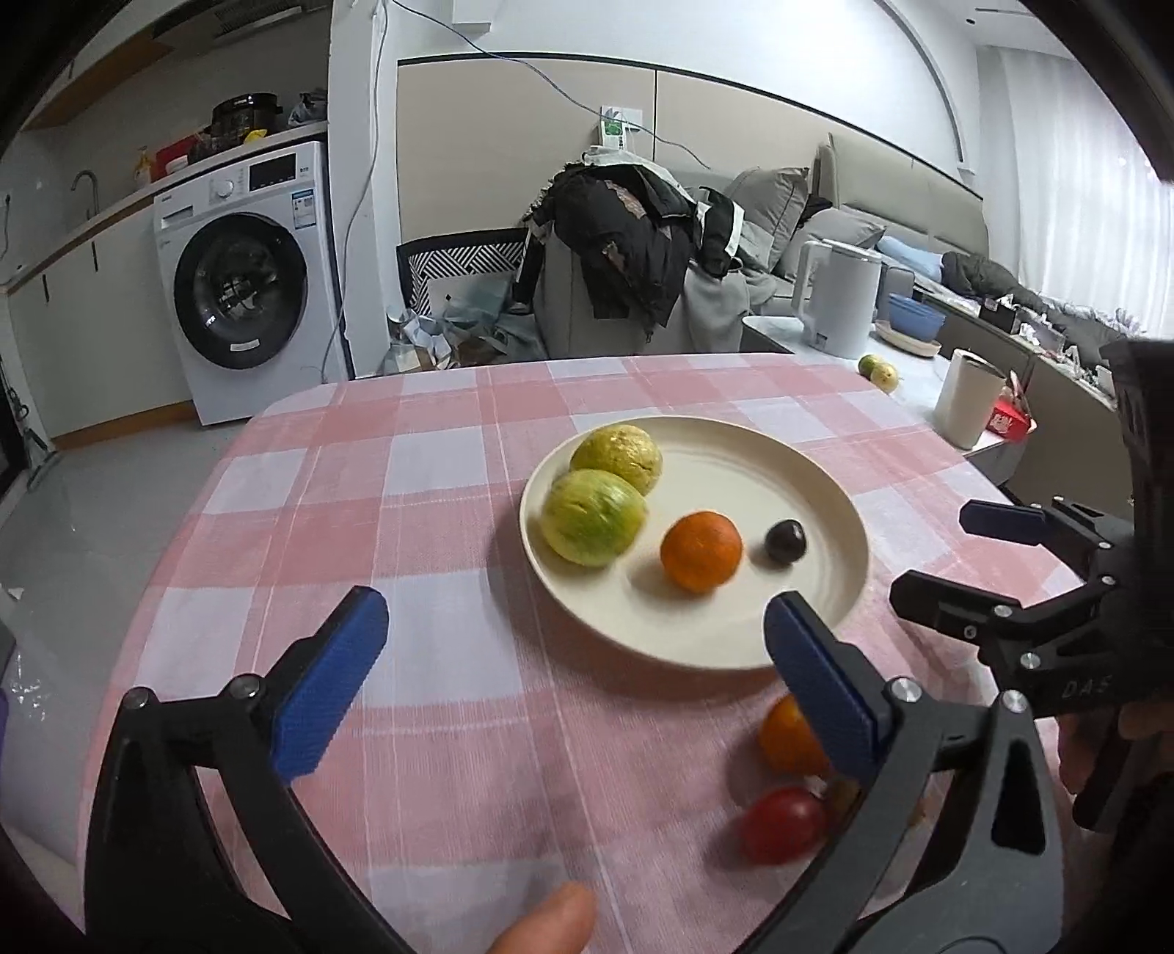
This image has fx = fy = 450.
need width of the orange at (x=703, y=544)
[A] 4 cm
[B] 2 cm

[A] 4 cm

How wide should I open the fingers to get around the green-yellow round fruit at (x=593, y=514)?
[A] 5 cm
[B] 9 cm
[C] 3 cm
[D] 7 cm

[A] 5 cm

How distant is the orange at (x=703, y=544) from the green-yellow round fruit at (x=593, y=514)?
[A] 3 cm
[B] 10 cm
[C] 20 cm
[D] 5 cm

[D] 5 cm

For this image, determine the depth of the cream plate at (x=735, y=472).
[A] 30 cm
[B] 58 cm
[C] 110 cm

[A] 30 cm

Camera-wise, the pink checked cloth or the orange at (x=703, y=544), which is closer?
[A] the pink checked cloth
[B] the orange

[A] the pink checked cloth

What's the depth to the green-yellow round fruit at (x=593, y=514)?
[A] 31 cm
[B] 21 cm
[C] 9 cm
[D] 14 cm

[B] 21 cm

